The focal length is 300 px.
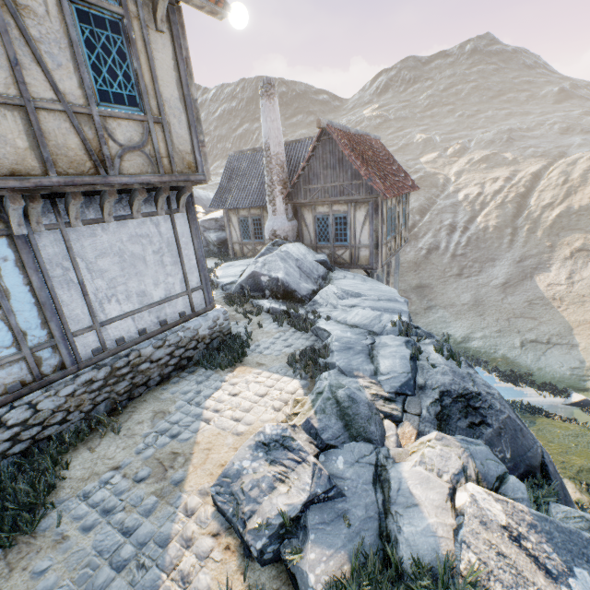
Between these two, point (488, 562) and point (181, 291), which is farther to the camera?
point (181, 291)

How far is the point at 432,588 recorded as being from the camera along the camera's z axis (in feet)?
8.07

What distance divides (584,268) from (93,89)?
37.0 m

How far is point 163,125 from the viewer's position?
17.4 feet

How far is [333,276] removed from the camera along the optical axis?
1188 cm

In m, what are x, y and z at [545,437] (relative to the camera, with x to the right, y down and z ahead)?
(12.28, 6.99, 14.48)

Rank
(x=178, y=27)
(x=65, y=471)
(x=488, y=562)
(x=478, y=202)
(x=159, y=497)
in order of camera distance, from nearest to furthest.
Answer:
(x=488, y=562), (x=159, y=497), (x=65, y=471), (x=178, y=27), (x=478, y=202)

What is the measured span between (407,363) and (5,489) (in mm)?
6559

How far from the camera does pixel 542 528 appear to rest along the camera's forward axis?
2994mm

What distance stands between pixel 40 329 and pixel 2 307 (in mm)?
584

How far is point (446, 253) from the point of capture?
113ft

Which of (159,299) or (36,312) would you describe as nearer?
(36,312)

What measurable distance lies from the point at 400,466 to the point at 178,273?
5.55 meters

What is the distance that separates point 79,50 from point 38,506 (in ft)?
20.7

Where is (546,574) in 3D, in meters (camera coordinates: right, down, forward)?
(2.28, 2.54, 2.68)

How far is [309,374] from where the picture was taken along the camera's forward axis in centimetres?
617

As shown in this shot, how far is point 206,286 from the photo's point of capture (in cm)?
721

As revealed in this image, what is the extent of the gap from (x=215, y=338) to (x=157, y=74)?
5463mm

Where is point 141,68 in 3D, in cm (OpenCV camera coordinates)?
(-256, -377, 491)

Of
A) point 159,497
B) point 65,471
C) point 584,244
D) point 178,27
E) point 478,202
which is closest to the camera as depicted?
point 159,497

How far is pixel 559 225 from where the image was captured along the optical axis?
1240 inches

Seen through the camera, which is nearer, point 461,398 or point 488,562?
point 488,562

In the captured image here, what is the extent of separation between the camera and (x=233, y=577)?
3.01m
